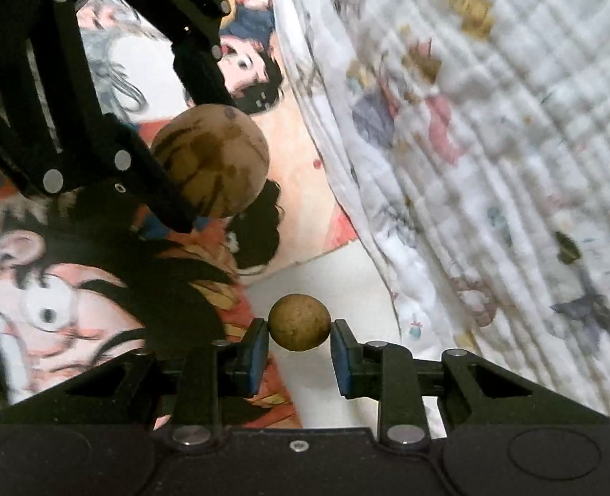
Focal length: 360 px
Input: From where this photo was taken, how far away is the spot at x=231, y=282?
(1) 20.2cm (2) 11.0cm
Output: 1
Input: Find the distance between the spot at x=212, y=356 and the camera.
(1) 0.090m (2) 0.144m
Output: 1
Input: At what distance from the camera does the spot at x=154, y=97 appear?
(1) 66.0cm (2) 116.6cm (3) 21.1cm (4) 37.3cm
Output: 3
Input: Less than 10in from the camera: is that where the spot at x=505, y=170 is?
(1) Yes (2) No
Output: 1
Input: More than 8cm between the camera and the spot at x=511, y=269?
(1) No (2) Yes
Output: 2
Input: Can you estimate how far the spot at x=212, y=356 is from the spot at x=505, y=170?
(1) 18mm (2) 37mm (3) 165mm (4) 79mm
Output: 3
